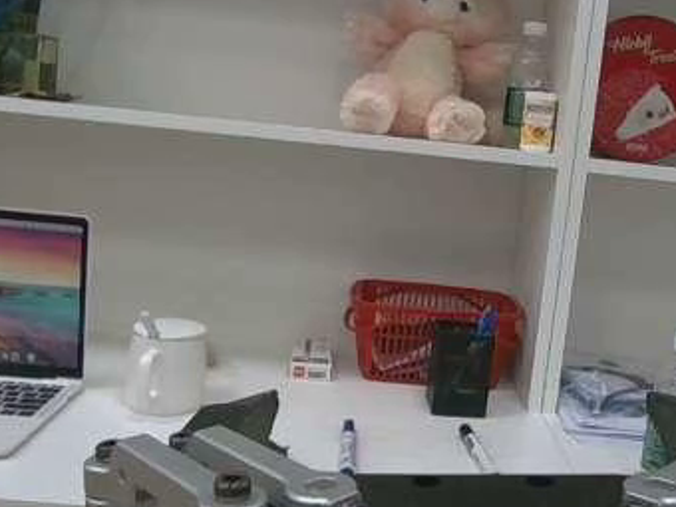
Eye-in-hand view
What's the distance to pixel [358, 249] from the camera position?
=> 1262 millimetres
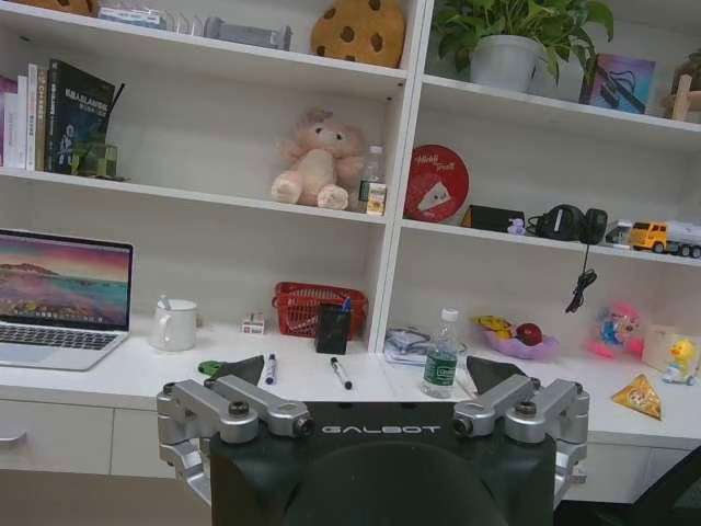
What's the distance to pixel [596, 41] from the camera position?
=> 1266 millimetres
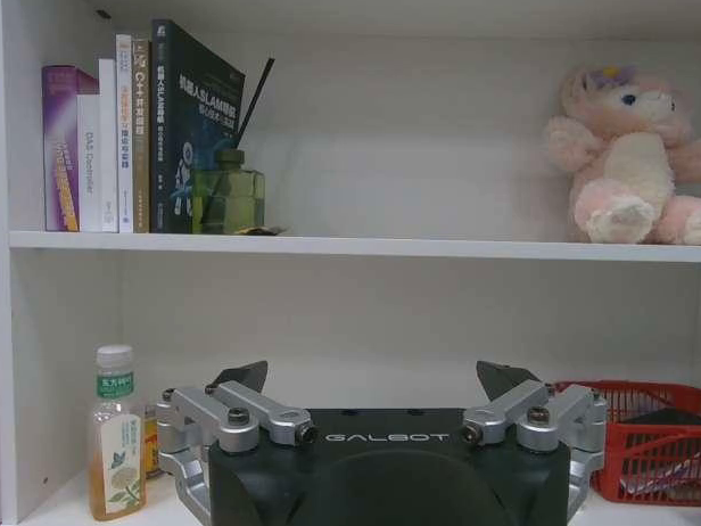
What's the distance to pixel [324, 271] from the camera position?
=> 745 millimetres
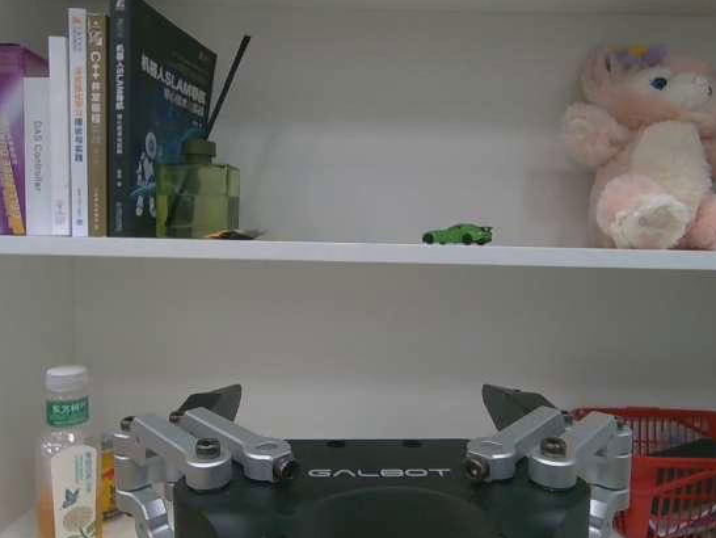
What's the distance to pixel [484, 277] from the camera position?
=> 750 millimetres
